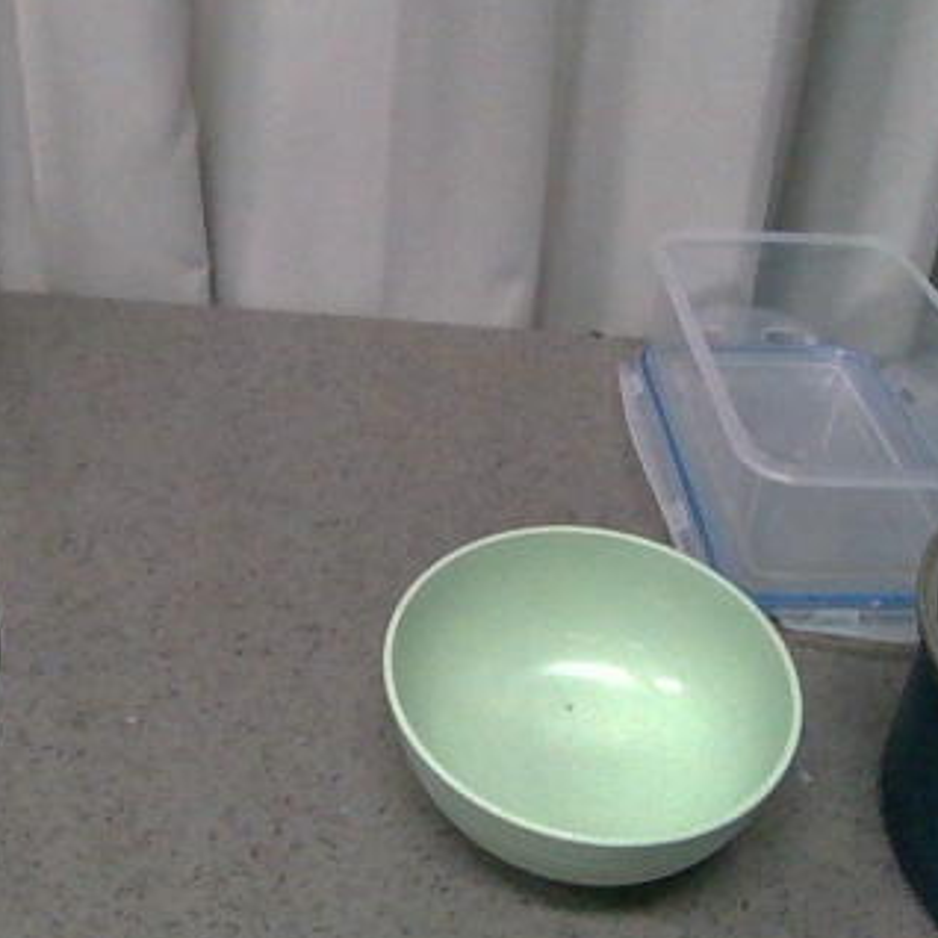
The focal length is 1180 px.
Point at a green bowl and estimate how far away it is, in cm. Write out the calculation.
Position in the image: (594, 697)
Edge pixels: (447, 557), (728, 839)
Size in pixels = √((728 − 447)² + (839 − 557)²) = 398 px
Real size ≈ 13.3 cm
Depth = focal length × real size ÷ size in pixels = 1180 × 13.3 ÷ 398 = 39.4 cm
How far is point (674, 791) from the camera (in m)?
0.40
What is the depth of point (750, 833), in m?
0.40
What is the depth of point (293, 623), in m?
0.48
